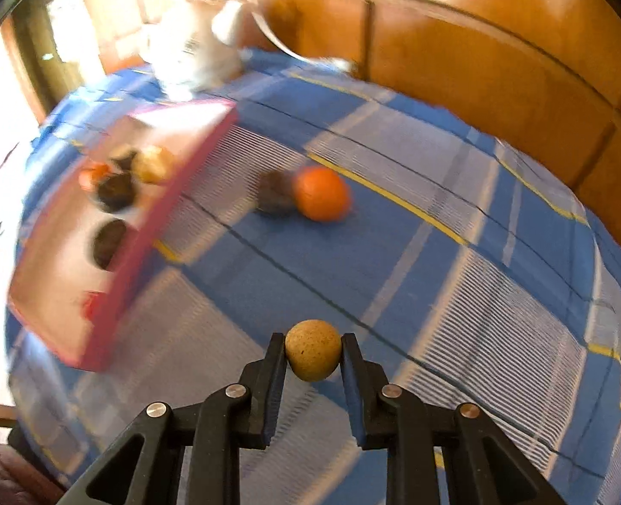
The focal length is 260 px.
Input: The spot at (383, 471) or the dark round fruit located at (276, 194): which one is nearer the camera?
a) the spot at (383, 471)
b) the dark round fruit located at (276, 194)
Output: a) the spot at (383, 471)
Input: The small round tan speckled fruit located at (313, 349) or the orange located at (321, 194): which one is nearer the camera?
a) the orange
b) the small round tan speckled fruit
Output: b) the small round tan speckled fruit
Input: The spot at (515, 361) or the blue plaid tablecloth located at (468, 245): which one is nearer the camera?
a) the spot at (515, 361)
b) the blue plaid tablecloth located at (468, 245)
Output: a) the spot at (515, 361)
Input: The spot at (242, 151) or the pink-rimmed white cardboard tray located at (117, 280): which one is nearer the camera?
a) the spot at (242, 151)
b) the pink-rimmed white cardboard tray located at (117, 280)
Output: b) the pink-rimmed white cardboard tray located at (117, 280)
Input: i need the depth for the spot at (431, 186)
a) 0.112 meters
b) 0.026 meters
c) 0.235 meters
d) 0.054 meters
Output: c) 0.235 meters
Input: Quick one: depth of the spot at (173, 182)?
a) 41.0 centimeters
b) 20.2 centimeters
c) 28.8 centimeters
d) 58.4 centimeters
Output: b) 20.2 centimeters
